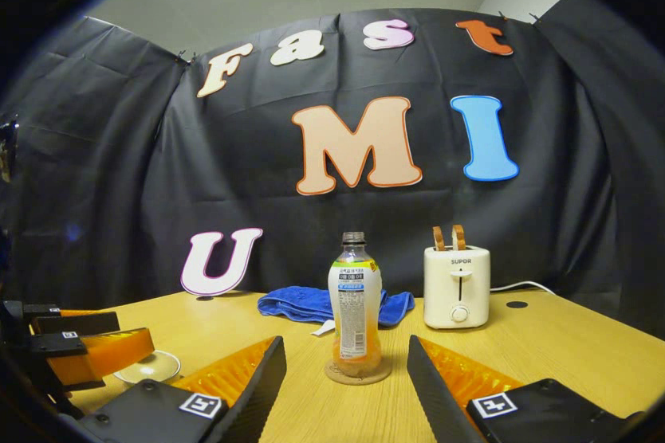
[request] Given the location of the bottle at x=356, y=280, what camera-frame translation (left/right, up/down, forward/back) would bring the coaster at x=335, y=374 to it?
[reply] right 1.1 inches, then up 6.6 inches, then back 0.9 inches
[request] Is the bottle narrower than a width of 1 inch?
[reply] no
